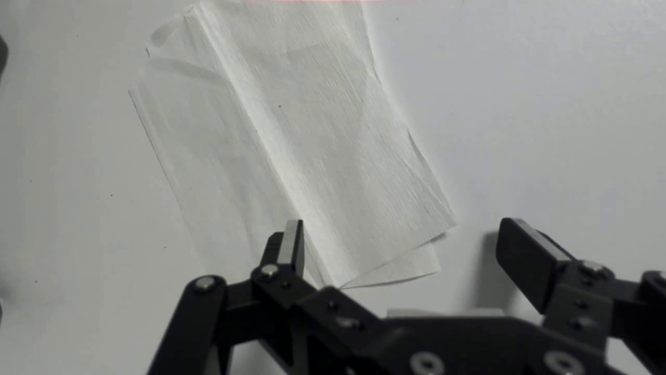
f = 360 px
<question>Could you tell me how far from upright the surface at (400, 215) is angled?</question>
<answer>87 degrees.</answer>
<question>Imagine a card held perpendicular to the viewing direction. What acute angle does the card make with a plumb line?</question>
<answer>66 degrees.</answer>
